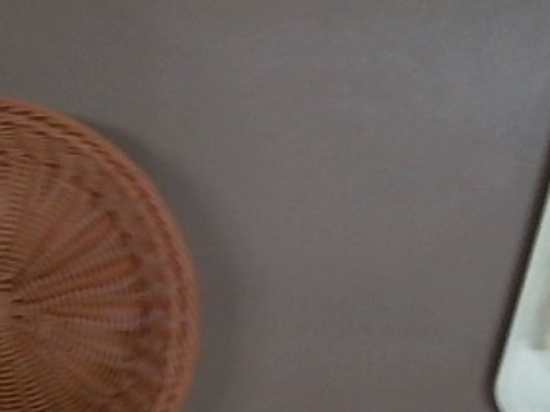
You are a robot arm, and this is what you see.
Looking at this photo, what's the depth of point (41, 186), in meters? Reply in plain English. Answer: That's 0.510m.
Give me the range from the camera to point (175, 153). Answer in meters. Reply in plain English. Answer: The camera is 0.538m from point (175, 153).
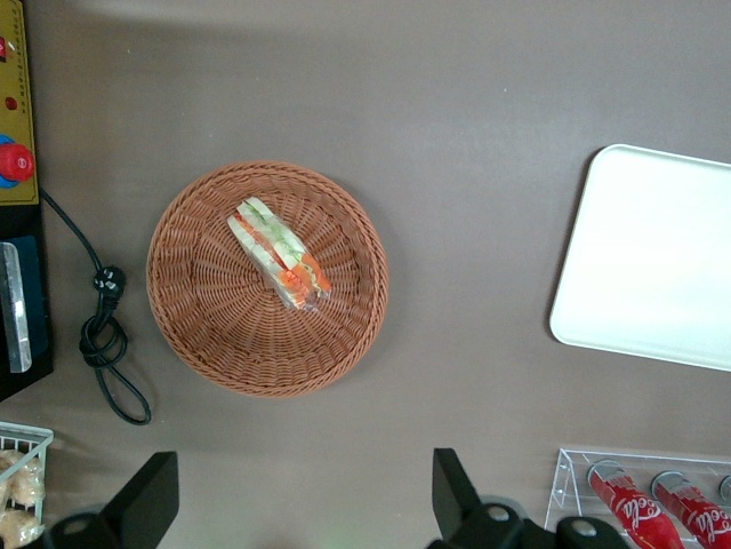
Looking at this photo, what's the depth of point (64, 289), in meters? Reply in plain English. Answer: That's 0.586m.
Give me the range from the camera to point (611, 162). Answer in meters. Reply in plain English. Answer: The camera is 0.564m from point (611, 162).
